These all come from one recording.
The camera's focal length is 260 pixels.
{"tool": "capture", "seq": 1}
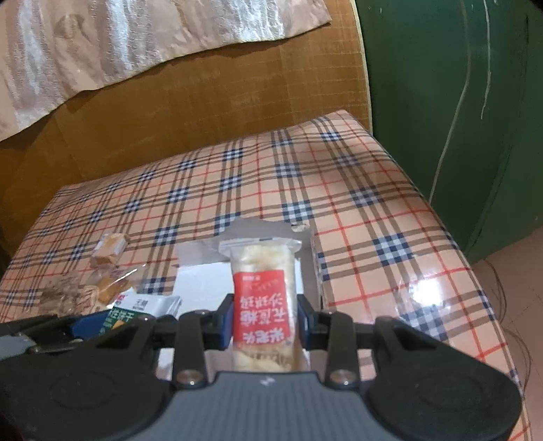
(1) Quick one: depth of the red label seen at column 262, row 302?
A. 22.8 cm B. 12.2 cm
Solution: B
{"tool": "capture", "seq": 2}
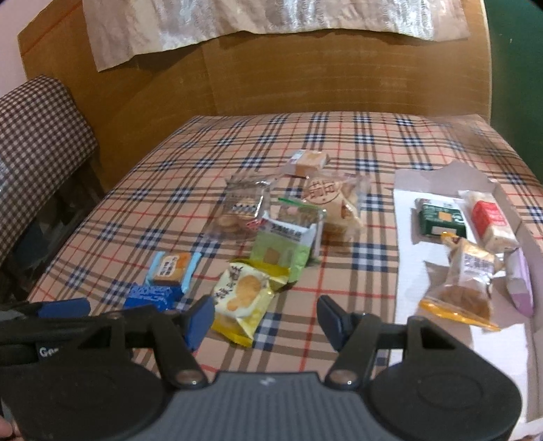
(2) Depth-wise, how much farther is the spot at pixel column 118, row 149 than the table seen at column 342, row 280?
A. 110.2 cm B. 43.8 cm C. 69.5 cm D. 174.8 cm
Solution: C
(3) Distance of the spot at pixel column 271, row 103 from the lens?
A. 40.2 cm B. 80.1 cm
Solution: B
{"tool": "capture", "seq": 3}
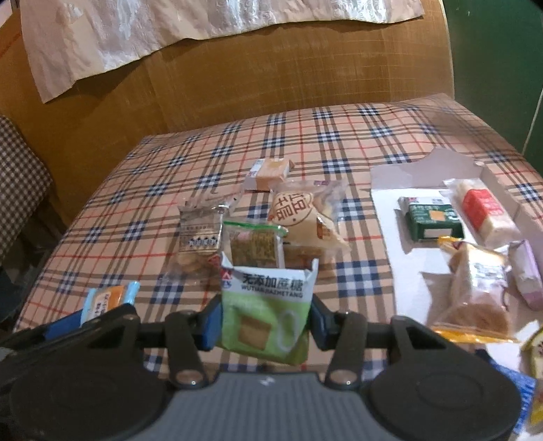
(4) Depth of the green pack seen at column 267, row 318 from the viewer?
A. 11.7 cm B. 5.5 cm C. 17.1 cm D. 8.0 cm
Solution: A
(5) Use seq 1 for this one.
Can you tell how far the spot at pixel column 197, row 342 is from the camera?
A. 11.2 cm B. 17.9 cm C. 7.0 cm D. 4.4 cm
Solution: C
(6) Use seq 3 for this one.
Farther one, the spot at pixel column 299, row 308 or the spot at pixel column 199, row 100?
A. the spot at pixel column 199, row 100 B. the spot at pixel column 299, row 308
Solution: A
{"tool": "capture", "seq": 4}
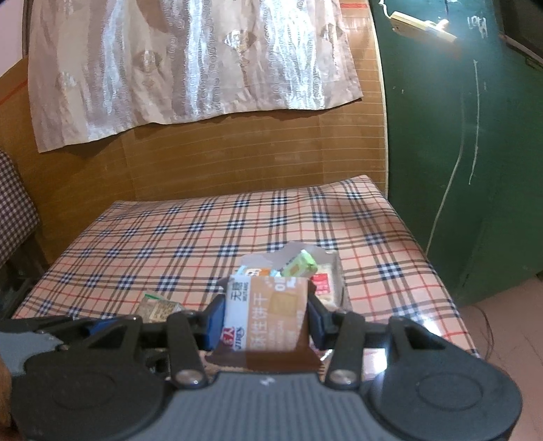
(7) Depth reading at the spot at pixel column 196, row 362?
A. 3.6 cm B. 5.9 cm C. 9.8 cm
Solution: B
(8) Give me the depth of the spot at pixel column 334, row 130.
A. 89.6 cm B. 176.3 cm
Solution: A
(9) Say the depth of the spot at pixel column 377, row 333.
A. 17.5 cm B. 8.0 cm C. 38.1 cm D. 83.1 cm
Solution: B
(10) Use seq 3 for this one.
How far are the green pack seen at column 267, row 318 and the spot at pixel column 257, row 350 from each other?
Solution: 1.9 cm
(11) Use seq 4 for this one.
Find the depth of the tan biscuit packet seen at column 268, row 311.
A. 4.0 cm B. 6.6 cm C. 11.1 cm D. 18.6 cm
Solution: C
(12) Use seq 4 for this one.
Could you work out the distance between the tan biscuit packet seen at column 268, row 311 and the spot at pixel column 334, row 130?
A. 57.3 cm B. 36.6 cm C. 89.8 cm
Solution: C
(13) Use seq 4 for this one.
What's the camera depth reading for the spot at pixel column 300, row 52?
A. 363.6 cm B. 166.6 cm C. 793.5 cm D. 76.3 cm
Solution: D
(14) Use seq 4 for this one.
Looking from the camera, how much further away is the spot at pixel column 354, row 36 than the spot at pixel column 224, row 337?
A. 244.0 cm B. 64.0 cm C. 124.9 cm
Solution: B
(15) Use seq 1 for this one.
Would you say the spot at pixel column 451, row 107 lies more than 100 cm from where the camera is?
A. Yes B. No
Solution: B
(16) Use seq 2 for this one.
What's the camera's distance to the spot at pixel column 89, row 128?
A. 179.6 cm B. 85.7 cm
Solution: B
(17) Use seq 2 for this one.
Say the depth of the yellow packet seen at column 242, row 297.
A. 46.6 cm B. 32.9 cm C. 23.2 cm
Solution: C
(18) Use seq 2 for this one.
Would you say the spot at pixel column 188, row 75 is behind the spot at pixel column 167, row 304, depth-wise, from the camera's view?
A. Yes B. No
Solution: A
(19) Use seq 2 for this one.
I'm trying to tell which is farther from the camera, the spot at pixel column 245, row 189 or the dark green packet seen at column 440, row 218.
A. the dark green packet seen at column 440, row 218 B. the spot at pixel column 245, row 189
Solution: B
